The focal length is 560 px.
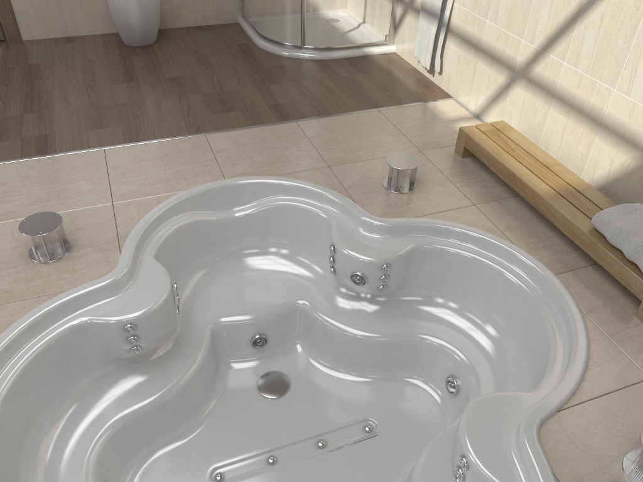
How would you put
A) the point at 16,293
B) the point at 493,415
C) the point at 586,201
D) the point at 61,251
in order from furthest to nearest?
the point at 586,201 → the point at 61,251 → the point at 16,293 → the point at 493,415

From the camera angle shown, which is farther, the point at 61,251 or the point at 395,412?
the point at 395,412

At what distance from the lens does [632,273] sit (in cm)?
195

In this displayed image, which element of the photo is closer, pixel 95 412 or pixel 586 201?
pixel 95 412

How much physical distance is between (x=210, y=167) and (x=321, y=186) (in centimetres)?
55

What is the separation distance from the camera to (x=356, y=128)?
118 inches

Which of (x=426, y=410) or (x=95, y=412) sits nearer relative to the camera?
(x=95, y=412)

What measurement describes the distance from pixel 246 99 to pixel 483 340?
1.90 m

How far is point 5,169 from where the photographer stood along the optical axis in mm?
2573

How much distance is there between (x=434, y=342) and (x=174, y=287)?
116 centimetres

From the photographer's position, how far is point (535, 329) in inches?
82.4

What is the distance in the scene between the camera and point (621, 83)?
2.23 m

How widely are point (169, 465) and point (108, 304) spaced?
0.68 meters

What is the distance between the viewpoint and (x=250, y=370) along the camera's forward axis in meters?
2.52

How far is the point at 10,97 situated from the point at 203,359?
2.03 meters

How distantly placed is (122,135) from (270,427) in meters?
1.65

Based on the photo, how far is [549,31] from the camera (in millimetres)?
2533

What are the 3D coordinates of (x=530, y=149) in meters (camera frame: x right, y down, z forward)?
(0.98, -0.43, 2.61)

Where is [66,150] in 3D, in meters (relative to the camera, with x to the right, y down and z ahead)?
(-1.25, -0.44, 2.73)

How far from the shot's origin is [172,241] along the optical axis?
2.38m

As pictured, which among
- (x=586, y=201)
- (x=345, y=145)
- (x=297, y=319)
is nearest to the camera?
(x=586, y=201)

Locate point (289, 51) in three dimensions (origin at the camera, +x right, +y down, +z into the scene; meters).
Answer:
(-0.22, -1.29, 3.78)

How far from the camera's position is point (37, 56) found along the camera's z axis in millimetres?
3647
